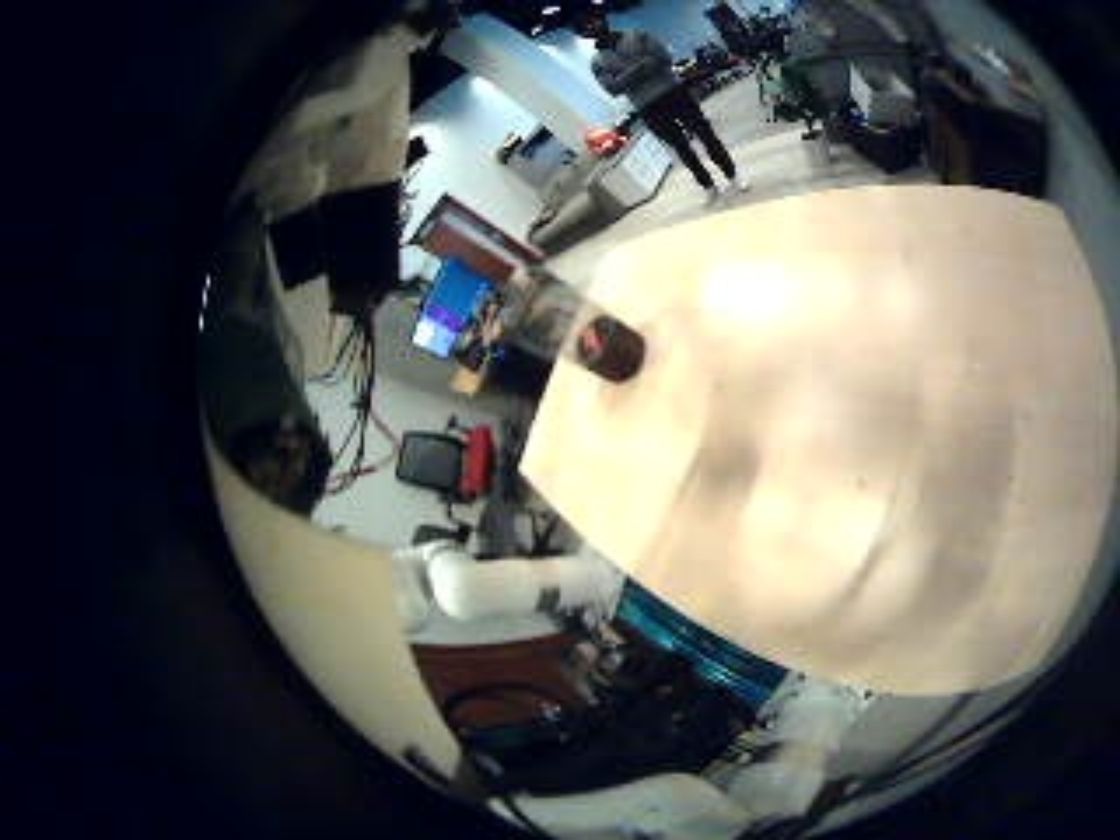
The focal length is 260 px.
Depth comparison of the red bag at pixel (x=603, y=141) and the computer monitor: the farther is the red bag.
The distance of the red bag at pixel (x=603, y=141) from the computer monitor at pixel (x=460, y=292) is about 213.3 centimeters.
